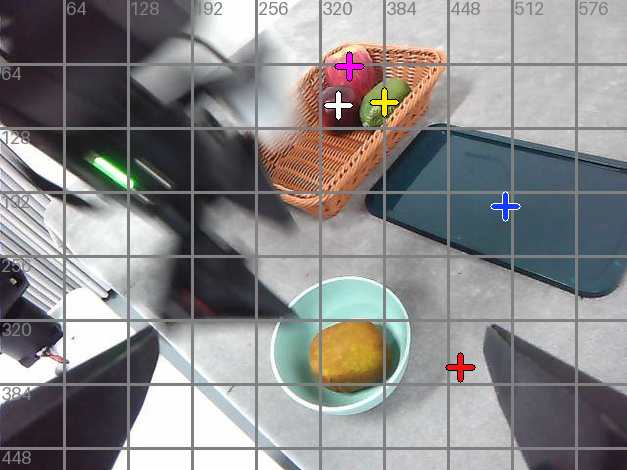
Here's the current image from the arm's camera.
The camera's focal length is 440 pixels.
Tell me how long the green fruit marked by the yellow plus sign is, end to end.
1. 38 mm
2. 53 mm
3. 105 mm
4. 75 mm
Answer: 4
